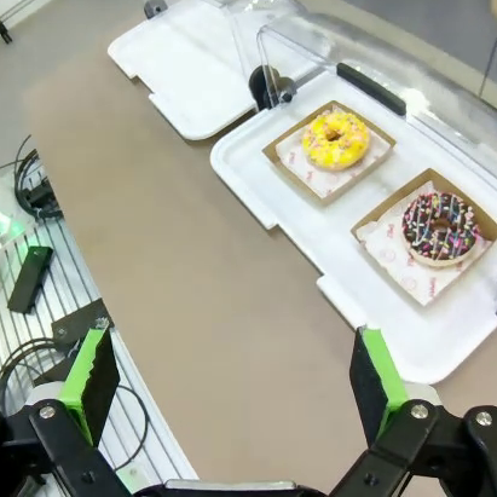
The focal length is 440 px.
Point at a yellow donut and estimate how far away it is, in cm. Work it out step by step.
Position in the image: (336, 139)
Edges: (302, 140), (368, 140)
Size in the image = 368 - 302 = 66 px
Physical size: about 9.3 cm
Depth = focal length * physical size / size in the image = 440 * 9.3 / 66 = 62.0 cm
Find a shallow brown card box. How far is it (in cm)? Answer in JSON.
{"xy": [269, 151], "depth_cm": 61.7}
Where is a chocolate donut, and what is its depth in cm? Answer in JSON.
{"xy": [441, 231], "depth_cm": 45.5}
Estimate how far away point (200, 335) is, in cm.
52.8
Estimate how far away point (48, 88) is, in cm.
98.7
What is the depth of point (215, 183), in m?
0.653
